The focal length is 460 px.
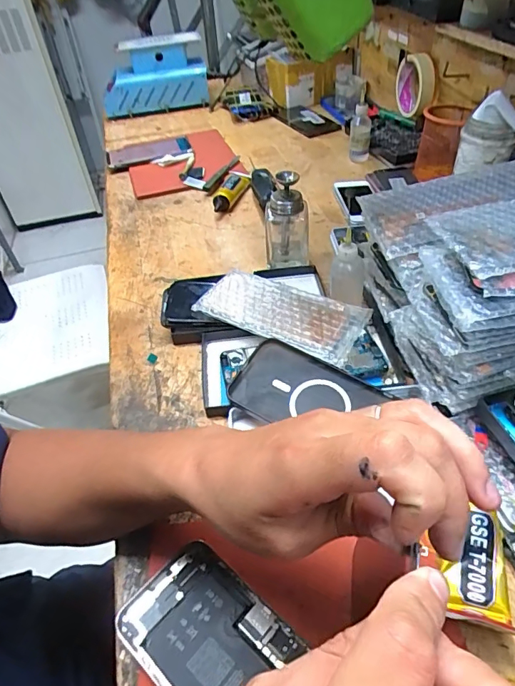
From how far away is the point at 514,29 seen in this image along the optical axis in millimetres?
502

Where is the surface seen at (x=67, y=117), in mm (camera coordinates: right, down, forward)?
(-724, -860, 1735)

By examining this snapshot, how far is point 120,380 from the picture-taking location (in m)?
0.464

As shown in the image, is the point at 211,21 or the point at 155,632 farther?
the point at 211,21

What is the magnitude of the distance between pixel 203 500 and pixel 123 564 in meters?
0.147

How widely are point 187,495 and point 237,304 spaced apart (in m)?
0.276

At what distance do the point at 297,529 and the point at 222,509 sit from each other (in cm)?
3.9

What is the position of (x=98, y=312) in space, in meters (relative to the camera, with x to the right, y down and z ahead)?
(-0.352, -0.067, 1.005)

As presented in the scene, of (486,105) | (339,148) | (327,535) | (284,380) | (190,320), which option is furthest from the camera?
(339,148)

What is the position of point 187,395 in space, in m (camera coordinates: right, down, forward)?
(-0.068, 0.051, 0.447)

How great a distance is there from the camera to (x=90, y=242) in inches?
73.77

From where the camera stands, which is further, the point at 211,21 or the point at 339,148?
the point at 211,21

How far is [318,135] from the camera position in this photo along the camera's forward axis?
2.838 feet

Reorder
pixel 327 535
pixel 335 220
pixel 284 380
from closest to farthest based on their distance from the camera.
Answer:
pixel 327 535, pixel 284 380, pixel 335 220

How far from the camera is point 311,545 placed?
0.207 metres

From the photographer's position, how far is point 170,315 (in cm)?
49.2

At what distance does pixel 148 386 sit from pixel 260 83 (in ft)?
2.764

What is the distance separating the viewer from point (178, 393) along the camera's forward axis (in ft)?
1.472

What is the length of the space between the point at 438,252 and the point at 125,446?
10.98 inches

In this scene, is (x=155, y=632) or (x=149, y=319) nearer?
(x=155, y=632)

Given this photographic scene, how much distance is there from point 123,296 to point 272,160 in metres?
0.412

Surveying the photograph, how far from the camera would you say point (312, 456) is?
0.612 ft

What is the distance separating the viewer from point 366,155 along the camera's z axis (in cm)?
78.2
